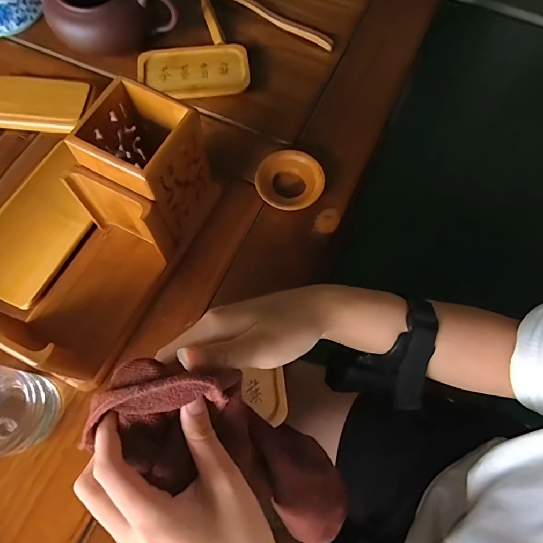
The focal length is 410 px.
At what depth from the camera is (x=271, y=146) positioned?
0.39 metres

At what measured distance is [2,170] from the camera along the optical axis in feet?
1.23

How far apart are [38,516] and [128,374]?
0.14 meters

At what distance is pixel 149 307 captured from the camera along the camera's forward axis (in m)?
0.32

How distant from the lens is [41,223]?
34.6 cm

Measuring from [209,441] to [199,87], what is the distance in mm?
342

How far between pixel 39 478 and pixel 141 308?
0.438 feet

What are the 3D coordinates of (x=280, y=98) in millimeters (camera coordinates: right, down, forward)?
(9, -172, 406)

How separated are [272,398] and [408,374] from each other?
4.48 inches

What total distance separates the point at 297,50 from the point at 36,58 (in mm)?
271

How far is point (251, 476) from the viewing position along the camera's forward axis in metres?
0.25

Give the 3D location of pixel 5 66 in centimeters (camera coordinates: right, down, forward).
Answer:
(-27.3, -21.0, 42.0)

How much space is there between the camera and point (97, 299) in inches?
12.63

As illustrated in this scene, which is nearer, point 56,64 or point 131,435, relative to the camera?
point 131,435

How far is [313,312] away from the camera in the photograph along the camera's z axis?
0.905 ft

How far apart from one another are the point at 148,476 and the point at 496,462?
0.861ft

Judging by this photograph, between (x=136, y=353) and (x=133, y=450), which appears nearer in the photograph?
(x=133, y=450)

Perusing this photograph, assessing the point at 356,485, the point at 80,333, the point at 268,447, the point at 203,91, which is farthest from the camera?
the point at 356,485

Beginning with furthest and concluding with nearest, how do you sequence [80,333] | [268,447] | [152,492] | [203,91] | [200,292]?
[203,91], [200,292], [80,333], [268,447], [152,492]

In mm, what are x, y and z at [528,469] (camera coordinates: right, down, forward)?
(183, 141, 290)

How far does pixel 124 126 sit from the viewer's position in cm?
30.2

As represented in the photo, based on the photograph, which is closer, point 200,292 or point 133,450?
point 133,450

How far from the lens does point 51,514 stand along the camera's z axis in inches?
10.81
